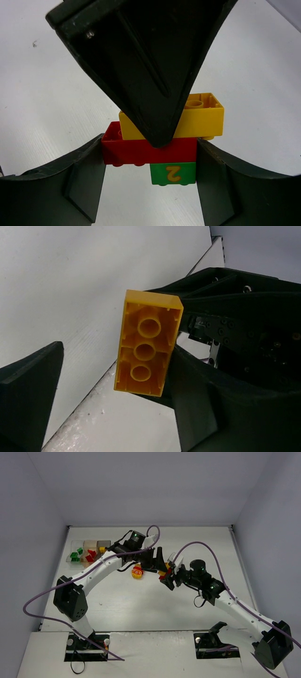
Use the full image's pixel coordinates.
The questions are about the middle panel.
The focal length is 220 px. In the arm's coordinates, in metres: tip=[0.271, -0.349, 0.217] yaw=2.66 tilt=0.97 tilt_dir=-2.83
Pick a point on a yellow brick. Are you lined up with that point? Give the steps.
Yellow brick: at (148, 346)
Spot straight below the gripper: (113, 346)
Error right in the picture: about 0.004 m
Error up in the picture: about 0.007 m
Picture right, in the arm's axes = (cos(yaw), sin(yaw)) = (cos(2.66), sin(2.66)) = (-0.886, 0.463)
Picture up, in the arm's axes = (-sin(yaw), cos(yaw)) = (-0.463, -0.886)
Move = error right * picture right + error up * picture up = 0.004 * (-0.886, 0.463) + 0.007 * (-0.463, -0.886) = (-0.007, -0.004) m
Target = tip + move = (0.271, -0.349) + (-0.007, -0.004) = (0.264, -0.353) m
Distance to move = sqrt((-0.007)^2 + (-0.004)^2) = 0.008 m
Lined up (within 0.02 m)? 0.008 < 0.02, so yes
